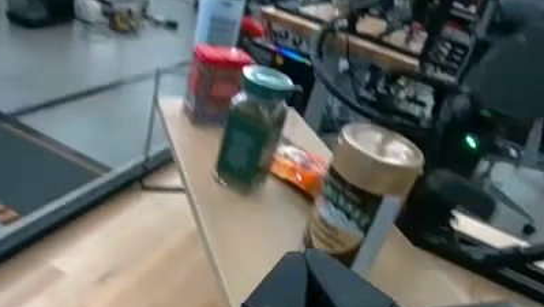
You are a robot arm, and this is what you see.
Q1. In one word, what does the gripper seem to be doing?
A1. Reaching

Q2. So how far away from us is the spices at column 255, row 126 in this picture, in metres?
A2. approximately 0.39 m

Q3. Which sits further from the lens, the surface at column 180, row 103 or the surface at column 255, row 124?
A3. the surface at column 180, row 103

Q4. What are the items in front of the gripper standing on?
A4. They are on a light wooden tabletop or shelf.

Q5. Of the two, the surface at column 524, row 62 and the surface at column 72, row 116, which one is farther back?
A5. the surface at column 72, row 116

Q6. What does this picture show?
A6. A blurry, tilted view from a gripper shows jars, a red container and an orange packet on a light wooden surface, with equipment in the background.

